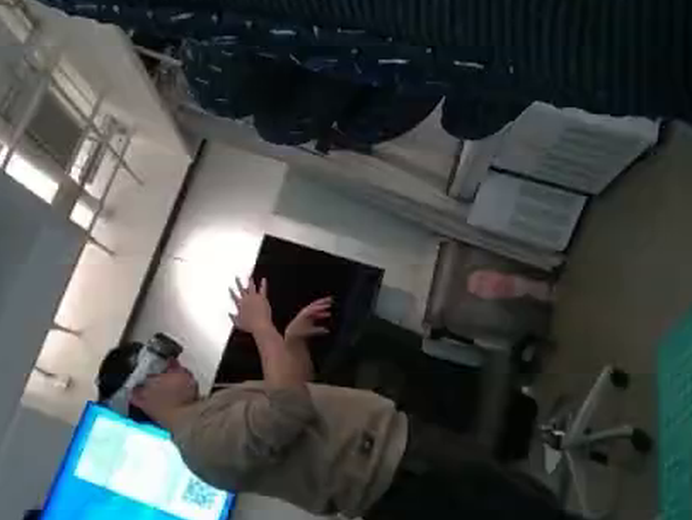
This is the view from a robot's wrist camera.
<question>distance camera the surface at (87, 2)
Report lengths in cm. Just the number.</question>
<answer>8.9</answer>
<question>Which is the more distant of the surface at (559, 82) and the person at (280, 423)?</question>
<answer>person at (280, 423)</answer>
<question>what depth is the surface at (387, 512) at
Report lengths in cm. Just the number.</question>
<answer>139.0</answer>
